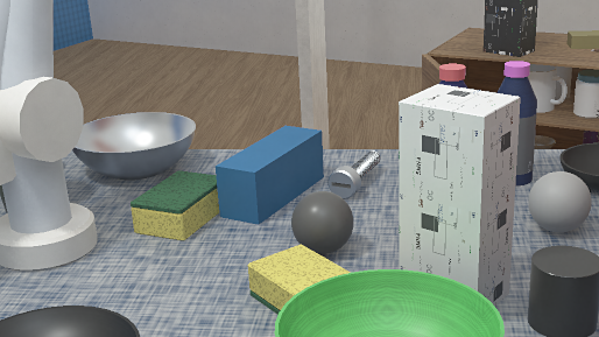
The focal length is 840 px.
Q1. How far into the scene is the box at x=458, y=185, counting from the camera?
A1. Approximately 72.1 cm

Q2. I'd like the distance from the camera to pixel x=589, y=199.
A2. Approximately 89.4 cm

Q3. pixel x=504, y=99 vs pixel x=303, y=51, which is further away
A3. Pixel x=303, y=51

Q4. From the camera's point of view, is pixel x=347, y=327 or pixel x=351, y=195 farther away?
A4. Pixel x=351, y=195

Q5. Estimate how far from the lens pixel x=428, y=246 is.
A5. Approximately 76.3 cm

